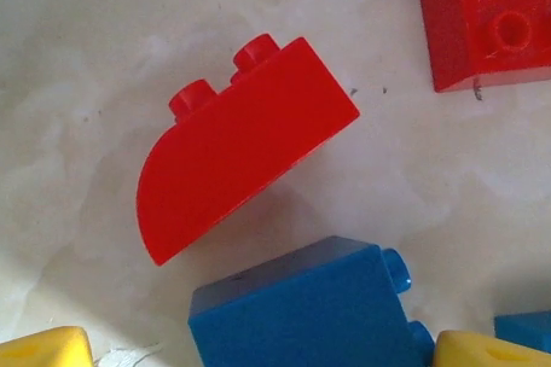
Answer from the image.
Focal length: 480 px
1. Would a 1.5 cm slot accommodate the red curved lego @ (236, 145) widthwise?
no
2. Looking at this picture, how long is the red curved lego @ (236, 145)? I need it in centimetres.
4.4 cm
3. The blue lego @ (302, 350) from the red curved lego @ (236, 145), distance? I need it in centimetres.
4.0 cm
